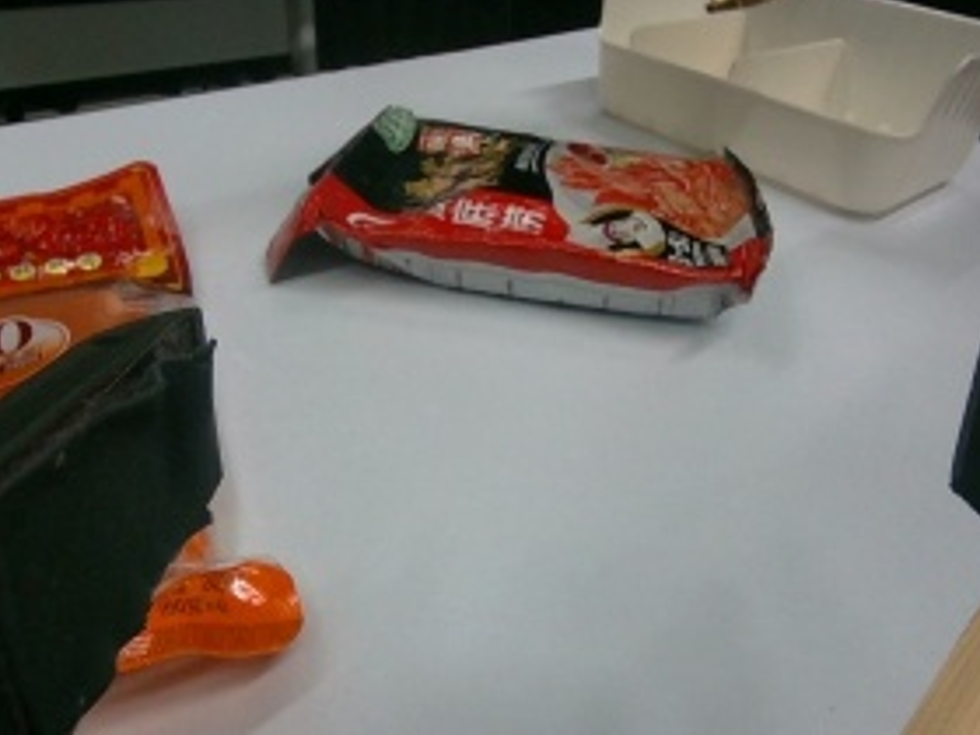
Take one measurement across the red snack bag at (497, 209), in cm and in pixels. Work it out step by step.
True size ≈ 19.8 cm
Edge pixels: (309, 191), (772, 236)
Size in the image = sqrt((772 - 309)^2 + (236 - 191)^2) = 465 px
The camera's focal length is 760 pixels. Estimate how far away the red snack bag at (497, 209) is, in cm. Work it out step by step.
Distance = focal length * true size / size in the image = 760 * 19.8 / 465 = 32.4 cm
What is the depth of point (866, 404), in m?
0.29
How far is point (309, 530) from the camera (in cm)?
21.6
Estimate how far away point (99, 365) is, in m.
0.07
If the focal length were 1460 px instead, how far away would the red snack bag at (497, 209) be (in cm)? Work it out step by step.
Distance = focal length * true size / size in the image = 1460 * 19.8 / 465 = 62.2 cm
